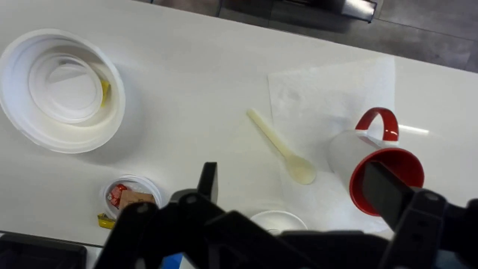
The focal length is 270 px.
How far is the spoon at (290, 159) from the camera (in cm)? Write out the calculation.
Actual size ≈ 12.8 cm
Edges: (256, 125), (312, 181)
Size in the image = sqrt((312 - 256)^2 + (181 - 125)^2) = 79 px
Distance = focal length * actual size / size in the image = 270 * 12.8 / 79 = 43.7 cm
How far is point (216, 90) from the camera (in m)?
0.394
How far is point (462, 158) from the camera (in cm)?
42.2
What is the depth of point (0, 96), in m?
0.322
